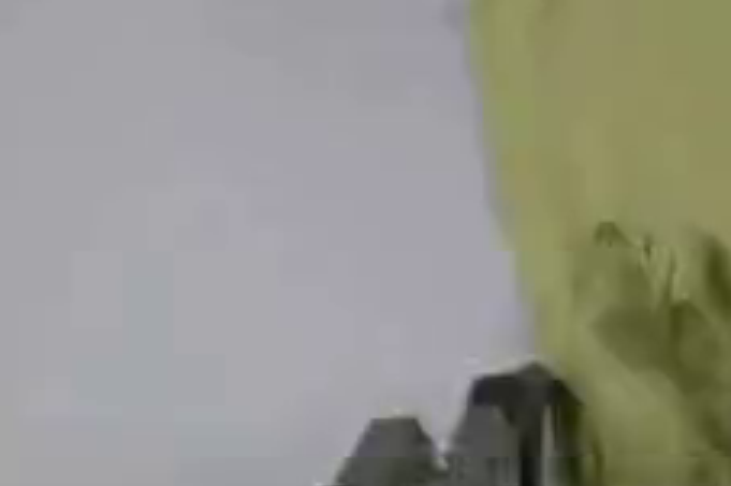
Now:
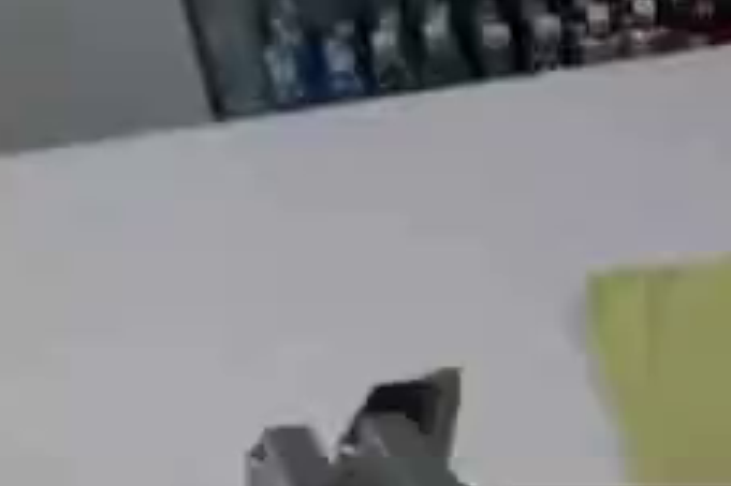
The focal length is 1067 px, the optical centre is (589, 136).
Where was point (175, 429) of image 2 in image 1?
out of view
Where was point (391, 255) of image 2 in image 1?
[335, 68]
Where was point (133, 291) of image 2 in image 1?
out of view
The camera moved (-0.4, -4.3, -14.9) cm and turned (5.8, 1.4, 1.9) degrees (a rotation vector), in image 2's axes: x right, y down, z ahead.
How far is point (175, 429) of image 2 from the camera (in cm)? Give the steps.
Same point in image 1: out of view, so can't triangulate
Depth ≈ 44.5 cm
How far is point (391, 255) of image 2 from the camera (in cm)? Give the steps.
Same point in image 1: (335, 68)
Lens distortion: small
Without the rotation = (335, 68) rotated by (-5.8, -1.4, -1.9) degrees = (307, 185)
Disparity in x = 307 - 391 = -84 px
Pixels from centre = 307 - 589 = -282 px
Depth = (focal length * move right - pixels from centre * move ahead) / disparity = (1067 * (-0.4) - (-282) * (-14.9)) / (-84) = (-426.8 - 4201.8) / (-84) = -4628.6 / (-84) = 55.1 cm
